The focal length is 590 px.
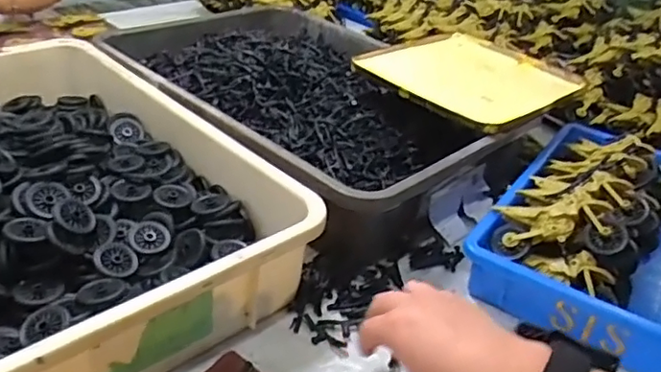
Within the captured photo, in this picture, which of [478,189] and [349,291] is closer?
[349,291]

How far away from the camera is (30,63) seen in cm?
76.1

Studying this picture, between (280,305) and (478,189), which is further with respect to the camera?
(478,189)

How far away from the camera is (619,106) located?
862 millimetres

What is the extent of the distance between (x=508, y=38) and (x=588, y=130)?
28.8 centimetres

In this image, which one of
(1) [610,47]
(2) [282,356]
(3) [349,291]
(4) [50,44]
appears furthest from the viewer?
(1) [610,47]

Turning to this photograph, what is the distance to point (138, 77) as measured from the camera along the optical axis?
2.288 ft

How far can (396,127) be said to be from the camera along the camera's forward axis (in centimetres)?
76.8

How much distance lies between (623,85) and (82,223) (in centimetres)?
76.0

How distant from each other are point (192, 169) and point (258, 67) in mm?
200

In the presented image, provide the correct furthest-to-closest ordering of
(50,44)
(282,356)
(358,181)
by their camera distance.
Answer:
(50,44)
(358,181)
(282,356)

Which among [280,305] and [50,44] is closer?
[280,305]

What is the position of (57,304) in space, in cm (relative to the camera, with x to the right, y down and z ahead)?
(-21.8, 9.5, 47.0)

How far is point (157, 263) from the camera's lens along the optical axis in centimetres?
52.8

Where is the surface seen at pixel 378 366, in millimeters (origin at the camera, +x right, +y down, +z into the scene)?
(40, 150, 490)

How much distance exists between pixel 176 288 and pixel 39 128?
0.989 feet

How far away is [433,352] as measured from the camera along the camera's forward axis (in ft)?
1.255

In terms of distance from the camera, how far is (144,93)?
682mm

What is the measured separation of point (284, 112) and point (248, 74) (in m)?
0.070

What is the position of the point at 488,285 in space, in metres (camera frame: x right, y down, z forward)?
(0.149, 0.093, 0.556)

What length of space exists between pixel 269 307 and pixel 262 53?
1.302 feet

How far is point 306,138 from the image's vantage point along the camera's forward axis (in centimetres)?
73.7

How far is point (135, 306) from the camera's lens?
0.409 meters
